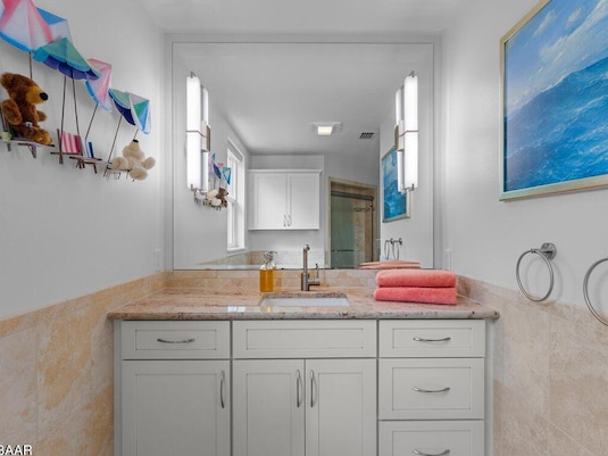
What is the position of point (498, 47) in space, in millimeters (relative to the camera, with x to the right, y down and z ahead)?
(821, -763, 1527)

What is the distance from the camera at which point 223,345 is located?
5.18 feet

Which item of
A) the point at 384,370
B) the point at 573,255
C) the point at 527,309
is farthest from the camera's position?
the point at 384,370

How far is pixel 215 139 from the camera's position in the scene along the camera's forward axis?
7.13ft

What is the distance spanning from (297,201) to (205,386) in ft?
3.52

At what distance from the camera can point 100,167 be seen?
1.48 metres

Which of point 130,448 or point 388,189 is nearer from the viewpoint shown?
point 130,448

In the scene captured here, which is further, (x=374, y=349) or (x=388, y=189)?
(x=388, y=189)

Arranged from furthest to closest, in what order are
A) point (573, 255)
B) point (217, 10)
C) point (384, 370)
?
point (217, 10), point (384, 370), point (573, 255)

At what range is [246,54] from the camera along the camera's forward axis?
2.09 metres

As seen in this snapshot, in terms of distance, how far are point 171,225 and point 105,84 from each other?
3.01ft

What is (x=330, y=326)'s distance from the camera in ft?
5.22

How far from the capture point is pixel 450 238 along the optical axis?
80.3 inches

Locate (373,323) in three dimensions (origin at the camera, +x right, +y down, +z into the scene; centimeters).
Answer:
(31, 42, 159)

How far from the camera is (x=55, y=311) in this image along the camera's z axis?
121 cm

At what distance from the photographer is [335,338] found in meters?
1.59

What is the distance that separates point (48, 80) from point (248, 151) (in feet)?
3.57

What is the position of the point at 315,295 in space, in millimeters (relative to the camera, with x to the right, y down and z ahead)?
(63, 371, 1992)

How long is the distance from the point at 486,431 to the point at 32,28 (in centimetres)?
222

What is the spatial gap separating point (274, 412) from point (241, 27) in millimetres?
2004

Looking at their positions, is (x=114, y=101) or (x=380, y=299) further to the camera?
(x=380, y=299)

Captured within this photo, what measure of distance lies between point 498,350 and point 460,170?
0.91 meters

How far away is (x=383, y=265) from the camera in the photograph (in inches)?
83.0
